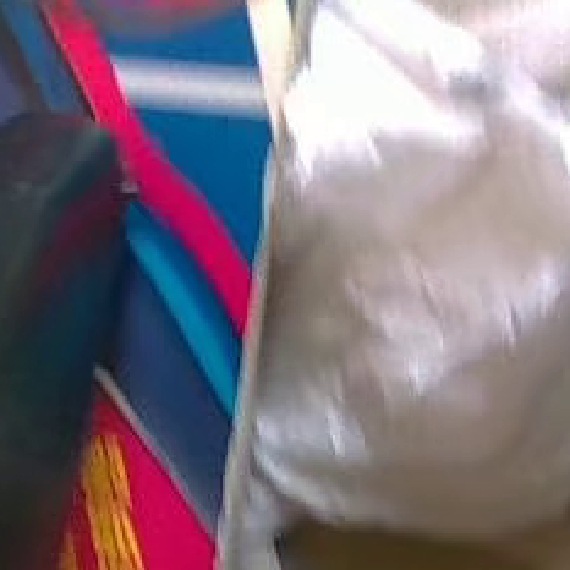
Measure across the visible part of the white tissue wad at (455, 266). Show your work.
Real span ~ 4.6 cm
Edges: (415, 531), (487, 57)
Apparent span = sqrt((487 - 415)**2 + (531 - 57)**2) = 479 px
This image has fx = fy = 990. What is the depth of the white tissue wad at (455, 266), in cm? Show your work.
Depth = focal length * real span / apparent span = 990 * 4.6 / 479 = 9.5 cm
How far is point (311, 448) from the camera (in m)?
0.10
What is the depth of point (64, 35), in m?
0.10
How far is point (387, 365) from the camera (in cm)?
9.0
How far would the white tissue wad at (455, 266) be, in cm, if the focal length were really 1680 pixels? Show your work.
Depth = focal length * real span / apparent span = 1680 * 4.6 / 479 = 16.1 cm
